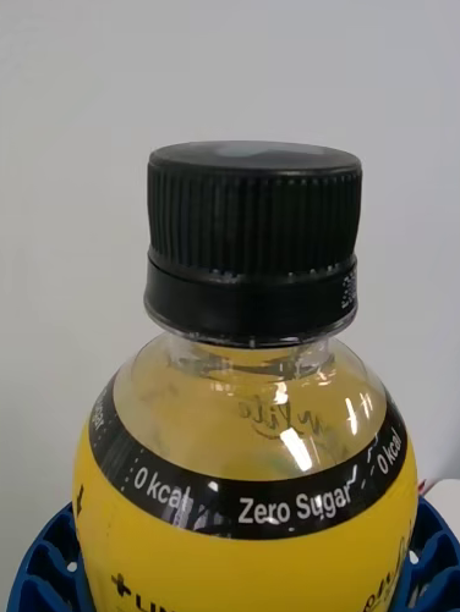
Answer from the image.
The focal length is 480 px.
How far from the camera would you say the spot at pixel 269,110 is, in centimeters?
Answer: 23.1 cm
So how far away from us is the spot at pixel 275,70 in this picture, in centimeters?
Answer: 22.5 cm
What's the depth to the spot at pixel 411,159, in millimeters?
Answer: 320 mm
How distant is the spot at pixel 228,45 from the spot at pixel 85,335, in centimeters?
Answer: 13.6 cm
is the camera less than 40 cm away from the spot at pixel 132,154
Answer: yes
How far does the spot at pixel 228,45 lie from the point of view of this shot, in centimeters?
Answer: 20.5 cm
